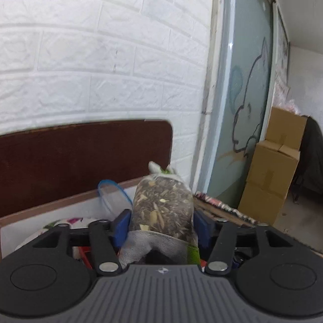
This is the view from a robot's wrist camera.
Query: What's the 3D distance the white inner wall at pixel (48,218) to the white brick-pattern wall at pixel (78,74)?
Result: 9.4 inches.
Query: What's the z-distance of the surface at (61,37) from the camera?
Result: 8.4 inches.
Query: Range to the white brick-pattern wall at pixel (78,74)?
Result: 10.4 inches.
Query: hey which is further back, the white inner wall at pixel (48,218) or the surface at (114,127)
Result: The surface at (114,127).
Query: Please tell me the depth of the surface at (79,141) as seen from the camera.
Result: 10.6 inches.
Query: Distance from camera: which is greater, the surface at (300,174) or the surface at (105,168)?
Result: The surface at (300,174).
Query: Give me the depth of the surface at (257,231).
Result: 3.3 inches.
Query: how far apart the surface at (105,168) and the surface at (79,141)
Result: 2.9 inches.
